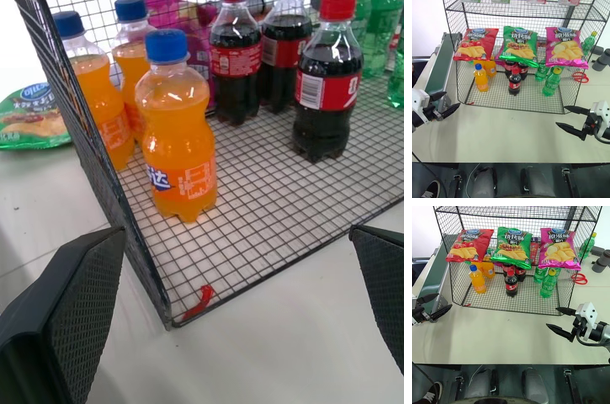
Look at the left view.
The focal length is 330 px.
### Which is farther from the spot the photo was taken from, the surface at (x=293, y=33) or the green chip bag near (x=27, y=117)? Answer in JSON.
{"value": "green chip bag near (x=27, y=117)"}

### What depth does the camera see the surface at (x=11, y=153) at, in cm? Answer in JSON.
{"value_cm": 43.7}

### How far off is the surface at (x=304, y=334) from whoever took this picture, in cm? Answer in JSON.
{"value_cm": 22.0}

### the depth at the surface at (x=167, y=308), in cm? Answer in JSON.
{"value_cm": 20.2}

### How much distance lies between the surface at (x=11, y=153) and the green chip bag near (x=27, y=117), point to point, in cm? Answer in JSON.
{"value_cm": 5.1}

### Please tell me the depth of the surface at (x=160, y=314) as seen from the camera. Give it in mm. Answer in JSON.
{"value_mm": 234}

